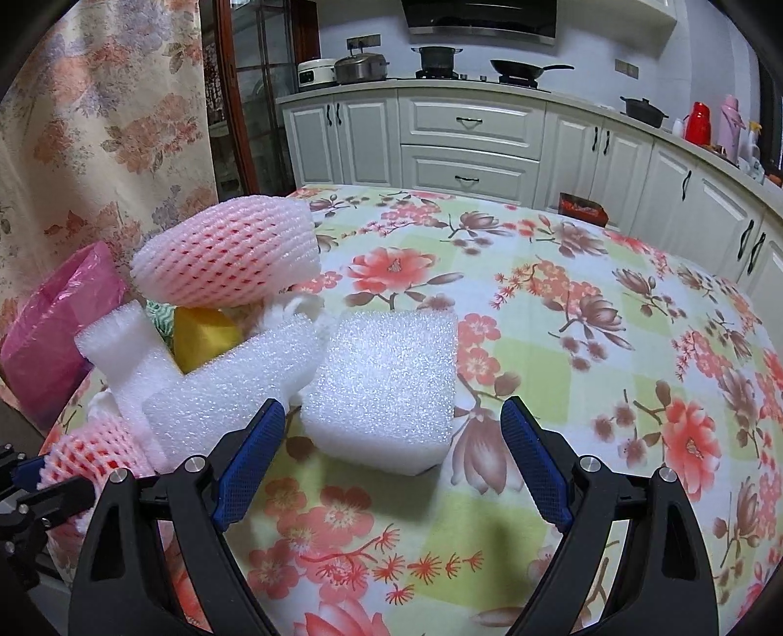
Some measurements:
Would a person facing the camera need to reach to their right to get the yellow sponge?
yes
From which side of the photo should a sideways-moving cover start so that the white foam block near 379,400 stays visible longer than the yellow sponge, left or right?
left
